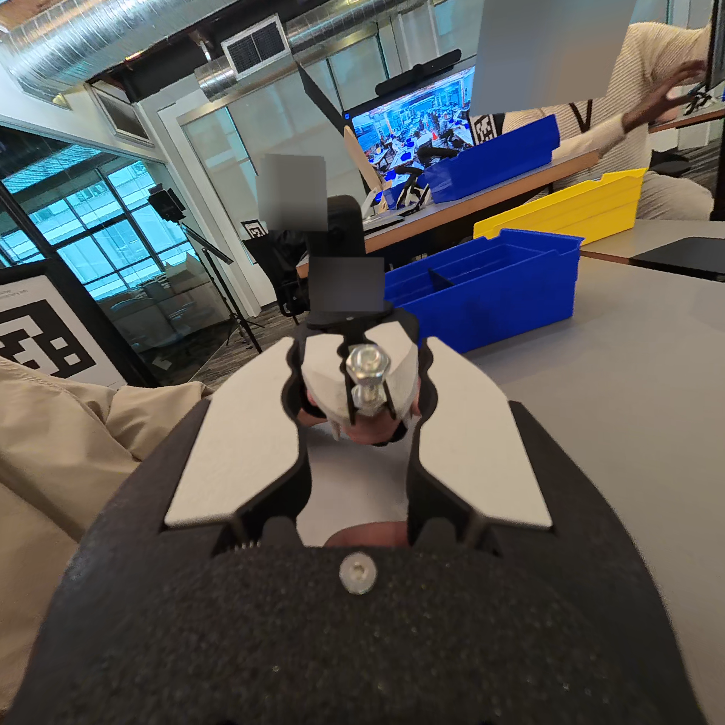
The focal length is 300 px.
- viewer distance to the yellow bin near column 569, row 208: 57.3 centimetres
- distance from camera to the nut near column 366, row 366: 12.3 centimetres
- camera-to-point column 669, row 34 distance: 85.5 centimetres
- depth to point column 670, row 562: 16.8 centimetres
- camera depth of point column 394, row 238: 74.3 centimetres
